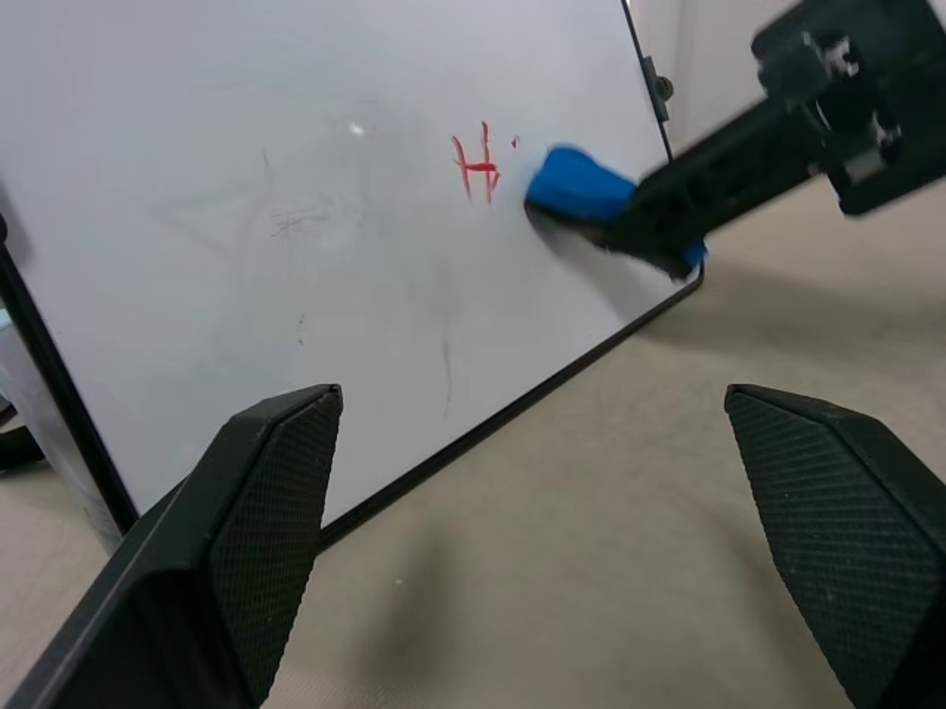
est. length of the blue eraser seen at [577, 188]: 0.03 m.
the blue eraser seen at [577, 188] camera depth: 0.21 m.
